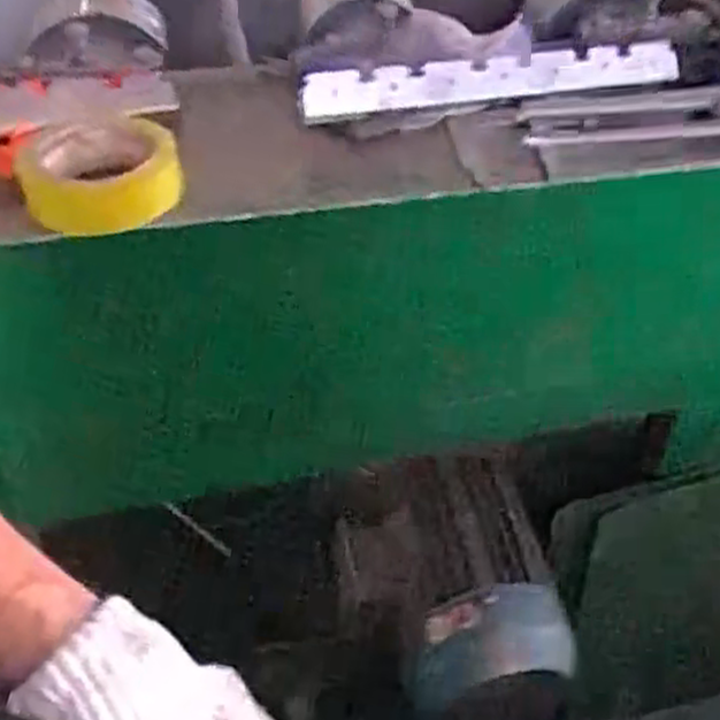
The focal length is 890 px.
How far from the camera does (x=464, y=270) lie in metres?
0.796

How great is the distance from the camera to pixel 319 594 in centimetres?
103.9

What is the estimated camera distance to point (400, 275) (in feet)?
2.597

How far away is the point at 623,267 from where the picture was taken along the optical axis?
796mm

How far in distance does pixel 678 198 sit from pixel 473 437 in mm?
352

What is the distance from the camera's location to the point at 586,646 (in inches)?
48.25

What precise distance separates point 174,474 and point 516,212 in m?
0.449

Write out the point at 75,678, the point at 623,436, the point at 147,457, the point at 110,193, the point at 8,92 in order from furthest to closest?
the point at 623,436
the point at 147,457
the point at 8,92
the point at 110,193
the point at 75,678

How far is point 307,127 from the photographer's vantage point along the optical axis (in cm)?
73.2

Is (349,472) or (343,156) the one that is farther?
(349,472)

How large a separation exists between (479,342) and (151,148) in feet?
1.177

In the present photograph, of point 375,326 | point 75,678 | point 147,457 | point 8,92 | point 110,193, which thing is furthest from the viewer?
point 147,457

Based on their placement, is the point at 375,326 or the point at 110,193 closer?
the point at 110,193

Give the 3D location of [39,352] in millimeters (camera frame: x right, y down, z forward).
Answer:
(-290, -8, 849)

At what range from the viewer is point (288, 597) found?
1040mm

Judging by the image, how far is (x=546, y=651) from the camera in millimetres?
961

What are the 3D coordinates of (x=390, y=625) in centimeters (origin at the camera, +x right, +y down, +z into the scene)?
(3.8, 30.5, 104.9)

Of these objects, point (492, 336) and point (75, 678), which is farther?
point (492, 336)

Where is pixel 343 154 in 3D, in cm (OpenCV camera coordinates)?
(-1.3, -17.3, 74.3)

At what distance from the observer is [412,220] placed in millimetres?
739

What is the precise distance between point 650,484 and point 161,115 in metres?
0.729

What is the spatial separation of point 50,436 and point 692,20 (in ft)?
2.578

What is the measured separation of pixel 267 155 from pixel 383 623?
568mm
